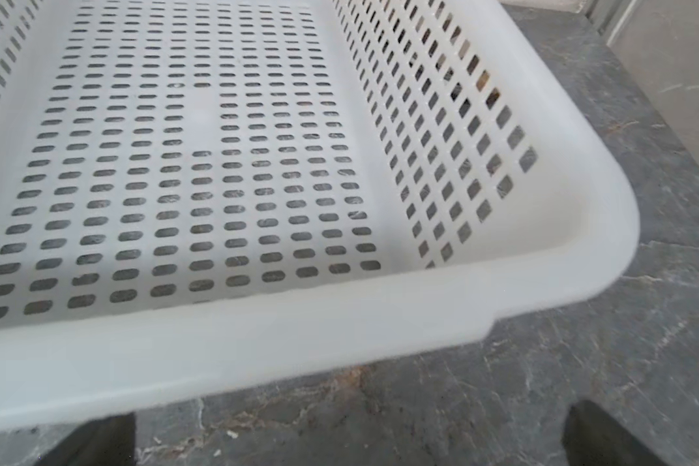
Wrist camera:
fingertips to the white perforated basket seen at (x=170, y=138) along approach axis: 16.6 cm
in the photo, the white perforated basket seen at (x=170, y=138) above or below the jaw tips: above
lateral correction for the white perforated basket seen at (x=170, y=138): left by 10.9 cm
